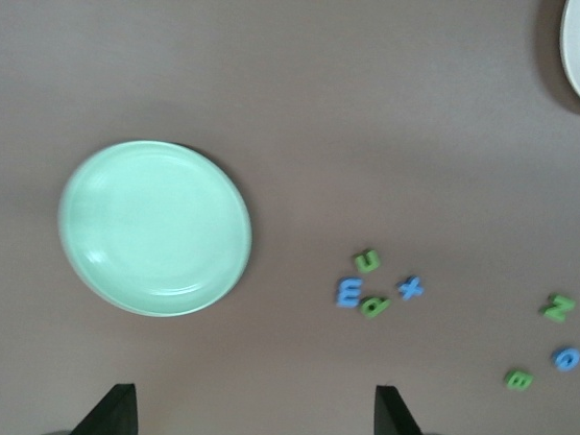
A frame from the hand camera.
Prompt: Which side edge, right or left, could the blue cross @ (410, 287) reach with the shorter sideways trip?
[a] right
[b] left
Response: [a]

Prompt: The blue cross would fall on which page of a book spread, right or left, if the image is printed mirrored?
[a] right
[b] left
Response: [b]

